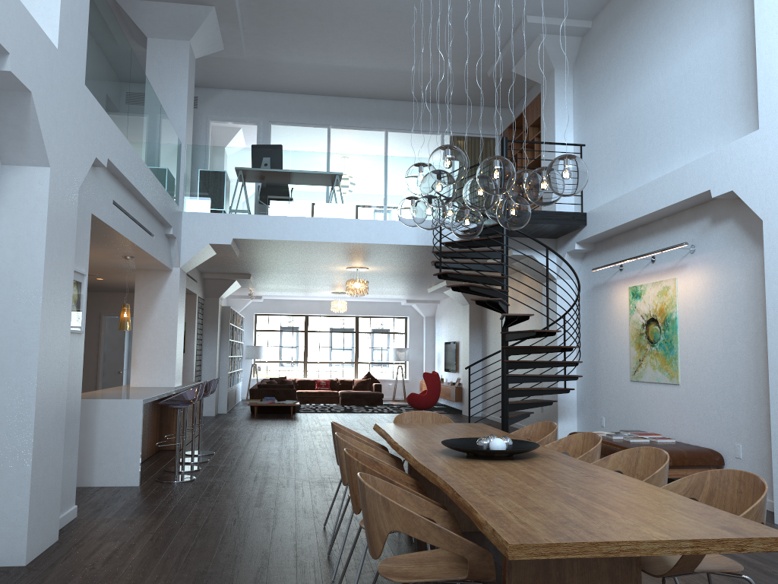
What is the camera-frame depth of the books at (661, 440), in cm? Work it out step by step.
Edge pixels: (650, 440), (675, 440)
Physical size across the line of sight ~ 28.1 cm
Size in pixels = 675 - 650 = 25 px
Focal length ~ 670 px
Distance from the camera = focal length * physical size / size in pixels = 670 * 28.1 / 25 = 753.1 cm
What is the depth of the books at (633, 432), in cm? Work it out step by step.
Edge pixels: (619, 432), (646, 432)
Physical size across the line of sight ~ 32.1 cm
Size in pixels = 646 - 619 = 27 px
Distance from the camera = focal length * physical size / size in pixels = 670 * 32.1 / 27 = 796.6 cm
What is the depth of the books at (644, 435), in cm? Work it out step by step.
Edge pixels: (630, 433), (662, 436)
Physical size across the line of sight ~ 36.4 cm
Size in pixels = sqrt((662 - 630)**2 + (436 - 433)**2) = 32 px
Distance from the camera = focal length * physical size / size in pixels = 670 * 36.4 / 32 = 762.1 cm
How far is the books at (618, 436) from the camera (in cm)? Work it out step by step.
Edge pixels: (606, 436), (634, 436)
Physical size across the line of sight ~ 32.3 cm
Size in pixels = 634 - 606 = 28 px
Distance from the camera = focal length * physical size / size in pixels = 670 * 32.3 / 28 = 772.9 cm
